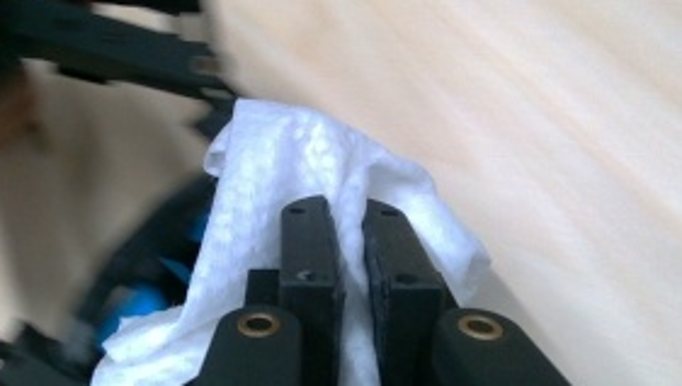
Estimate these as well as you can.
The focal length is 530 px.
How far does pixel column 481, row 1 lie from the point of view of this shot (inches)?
7.7 in.
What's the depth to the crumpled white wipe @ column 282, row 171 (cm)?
8.9 cm.
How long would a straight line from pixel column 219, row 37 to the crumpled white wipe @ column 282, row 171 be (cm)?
13.4 cm.
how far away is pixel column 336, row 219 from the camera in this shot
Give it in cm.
9.3 cm.
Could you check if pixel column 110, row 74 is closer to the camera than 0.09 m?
No.
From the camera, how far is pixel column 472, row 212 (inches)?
6.2 in.
